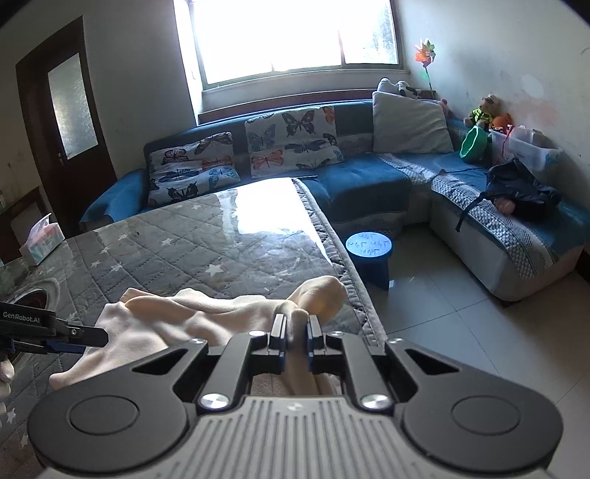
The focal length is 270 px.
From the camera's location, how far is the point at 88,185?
6.341 ft

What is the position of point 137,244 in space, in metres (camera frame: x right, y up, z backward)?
(-0.284, 0.018, -0.434)

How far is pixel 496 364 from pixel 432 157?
1.315m

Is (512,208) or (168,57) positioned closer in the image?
(512,208)

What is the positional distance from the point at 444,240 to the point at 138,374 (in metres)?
1.542

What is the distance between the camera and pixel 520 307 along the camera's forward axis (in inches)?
36.08

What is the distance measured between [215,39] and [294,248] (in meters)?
2.725

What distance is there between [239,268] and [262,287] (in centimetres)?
5.1

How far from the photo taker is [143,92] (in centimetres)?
154.0

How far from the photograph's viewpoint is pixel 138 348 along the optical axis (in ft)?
0.610

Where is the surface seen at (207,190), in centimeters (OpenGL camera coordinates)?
(-53.1, 38.6, -155.2)

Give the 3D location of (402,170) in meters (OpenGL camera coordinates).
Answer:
(0.615, 0.488, -1.438)

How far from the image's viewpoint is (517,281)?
2.807 ft

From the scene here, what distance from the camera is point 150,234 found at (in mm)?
460

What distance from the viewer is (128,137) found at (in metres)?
1.687

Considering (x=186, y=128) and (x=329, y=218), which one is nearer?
(x=329, y=218)

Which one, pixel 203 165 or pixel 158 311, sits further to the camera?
pixel 203 165

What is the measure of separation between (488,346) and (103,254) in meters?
1.243

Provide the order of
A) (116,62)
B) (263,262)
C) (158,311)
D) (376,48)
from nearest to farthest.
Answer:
(158,311), (263,262), (116,62), (376,48)

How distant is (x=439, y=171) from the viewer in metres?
1.345

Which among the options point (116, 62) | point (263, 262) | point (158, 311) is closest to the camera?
point (158, 311)

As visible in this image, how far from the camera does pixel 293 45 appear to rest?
209.9 centimetres

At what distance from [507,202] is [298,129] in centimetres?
133.2
